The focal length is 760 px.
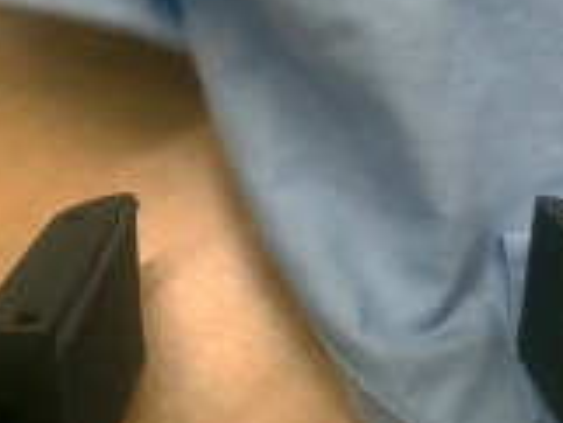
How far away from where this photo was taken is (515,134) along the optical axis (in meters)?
0.10

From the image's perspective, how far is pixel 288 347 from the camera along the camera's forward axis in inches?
4.28

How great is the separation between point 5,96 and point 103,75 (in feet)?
0.05

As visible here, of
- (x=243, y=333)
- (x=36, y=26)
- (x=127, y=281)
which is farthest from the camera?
(x=36, y=26)

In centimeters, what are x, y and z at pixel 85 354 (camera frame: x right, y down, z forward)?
(-1.9, 1.4, 7.2)

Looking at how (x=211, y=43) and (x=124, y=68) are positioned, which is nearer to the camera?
(x=211, y=43)

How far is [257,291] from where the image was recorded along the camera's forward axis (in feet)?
0.37

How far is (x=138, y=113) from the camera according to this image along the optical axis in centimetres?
12.4

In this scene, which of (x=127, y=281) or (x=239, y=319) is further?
(x=239, y=319)

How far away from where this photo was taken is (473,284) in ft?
0.32

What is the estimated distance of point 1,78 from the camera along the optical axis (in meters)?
0.13

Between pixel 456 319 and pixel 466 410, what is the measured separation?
0.038ft

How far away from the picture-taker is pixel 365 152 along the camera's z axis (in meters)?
0.10

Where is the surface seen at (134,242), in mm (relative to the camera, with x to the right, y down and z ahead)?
(-18, 4, 92)

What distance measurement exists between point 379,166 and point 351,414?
0.109ft

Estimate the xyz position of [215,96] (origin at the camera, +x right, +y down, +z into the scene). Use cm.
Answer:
(-0.9, -1.6, 10.4)

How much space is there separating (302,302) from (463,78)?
36 mm

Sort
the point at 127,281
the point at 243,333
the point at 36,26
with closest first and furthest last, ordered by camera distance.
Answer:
the point at 127,281, the point at 243,333, the point at 36,26

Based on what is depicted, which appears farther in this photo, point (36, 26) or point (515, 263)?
point (36, 26)

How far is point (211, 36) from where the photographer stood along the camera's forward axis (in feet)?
0.35

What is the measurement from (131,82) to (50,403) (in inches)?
2.78

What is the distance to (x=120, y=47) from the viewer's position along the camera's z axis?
0.422ft

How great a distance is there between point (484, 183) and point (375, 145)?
15 millimetres
